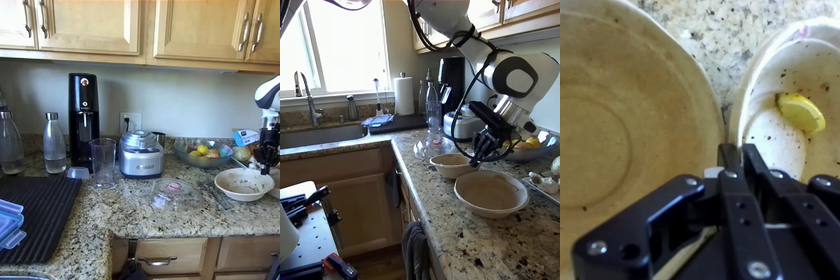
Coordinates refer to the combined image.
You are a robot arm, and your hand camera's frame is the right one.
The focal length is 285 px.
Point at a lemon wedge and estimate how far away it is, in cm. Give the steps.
Position in the image: (803, 113)
Edges: (778, 93), (822, 130)
Size in the image = √((822 - 778)² + (130 - 93)²) = 57 px
Real size ≈ 5.5 cm
Distance from the camera = focal length × real size / size in the image = 285 × 5.5 / 57 = 27.5 cm
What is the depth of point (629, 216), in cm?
9.7
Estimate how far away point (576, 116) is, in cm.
22.2
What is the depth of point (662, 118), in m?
0.233
